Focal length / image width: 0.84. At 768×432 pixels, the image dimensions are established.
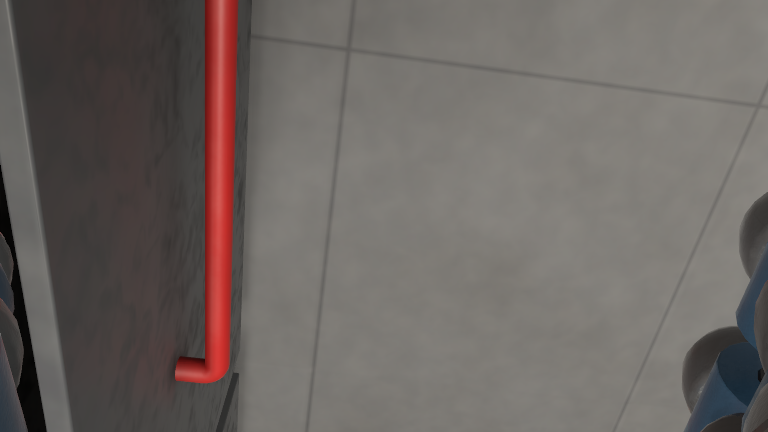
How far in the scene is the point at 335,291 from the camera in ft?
3.653

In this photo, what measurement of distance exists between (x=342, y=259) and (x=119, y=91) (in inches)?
28.79

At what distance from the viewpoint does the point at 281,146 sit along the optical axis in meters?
0.980

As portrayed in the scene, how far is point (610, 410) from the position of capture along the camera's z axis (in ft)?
4.099

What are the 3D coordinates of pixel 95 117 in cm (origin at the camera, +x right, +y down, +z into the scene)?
(-15.1, -5.1, 33.9)

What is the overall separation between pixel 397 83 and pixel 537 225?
12.91 inches

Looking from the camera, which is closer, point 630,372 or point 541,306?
point 541,306

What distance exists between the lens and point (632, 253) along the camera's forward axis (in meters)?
1.071

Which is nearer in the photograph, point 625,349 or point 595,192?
point 595,192

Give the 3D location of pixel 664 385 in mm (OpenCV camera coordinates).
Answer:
(526, 318, 1216)

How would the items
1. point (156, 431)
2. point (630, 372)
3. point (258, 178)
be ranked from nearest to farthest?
point (156, 431) < point (258, 178) < point (630, 372)

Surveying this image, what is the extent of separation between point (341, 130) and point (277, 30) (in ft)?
0.556

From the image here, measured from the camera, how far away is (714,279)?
3.594ft

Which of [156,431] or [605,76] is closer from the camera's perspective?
[156,431]

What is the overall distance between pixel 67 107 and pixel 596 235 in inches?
35.49

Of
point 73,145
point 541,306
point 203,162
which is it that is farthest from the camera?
point 541,306

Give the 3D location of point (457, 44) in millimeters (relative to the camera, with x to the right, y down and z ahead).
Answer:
(102, -238, 902)

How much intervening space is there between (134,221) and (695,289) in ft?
3.221

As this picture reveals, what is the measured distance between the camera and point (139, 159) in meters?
0.417

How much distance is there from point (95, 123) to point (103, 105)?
13 millimetres

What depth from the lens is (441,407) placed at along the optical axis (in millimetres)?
1248

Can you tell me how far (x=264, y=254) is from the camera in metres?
1.077

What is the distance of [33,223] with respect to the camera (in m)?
0.293
